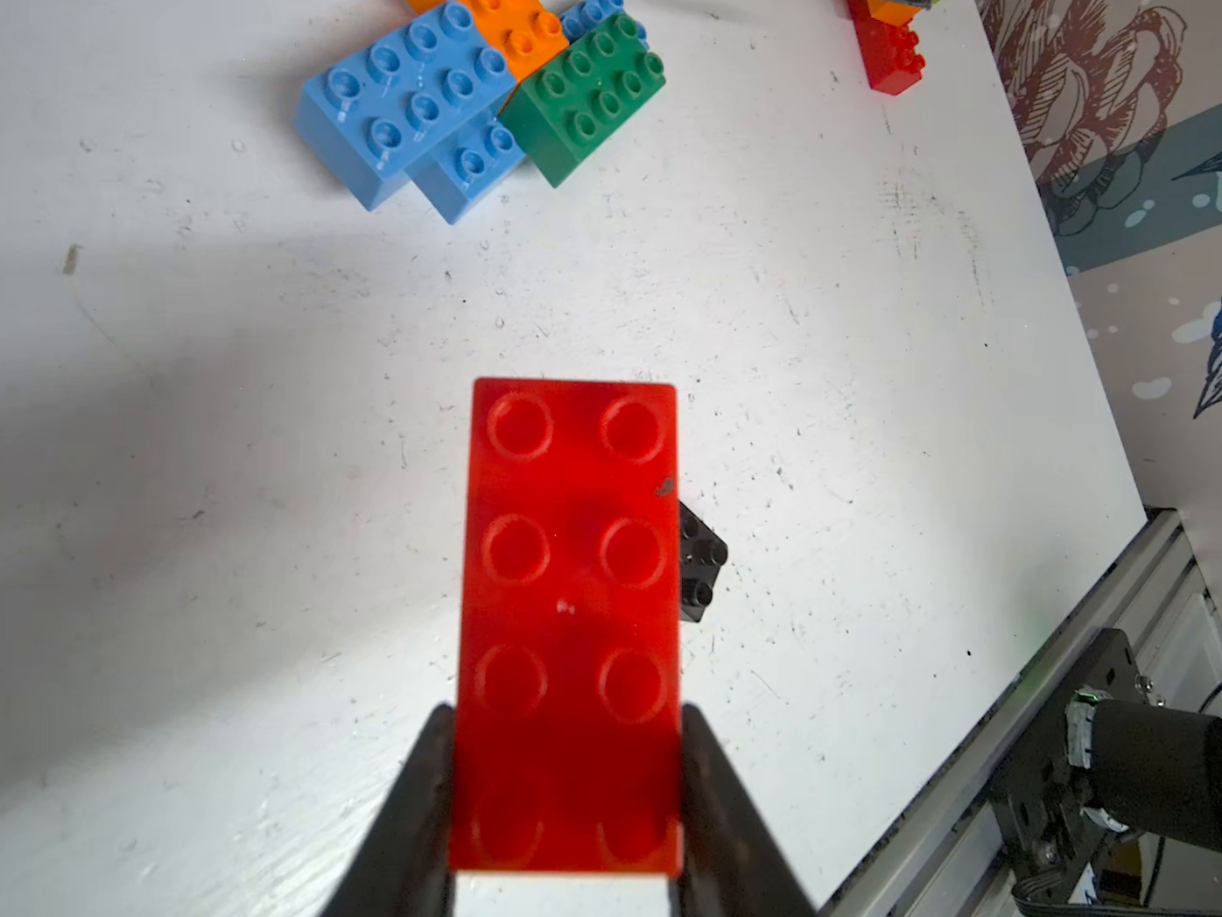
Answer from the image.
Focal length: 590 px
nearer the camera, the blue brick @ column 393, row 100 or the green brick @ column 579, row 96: blue brick
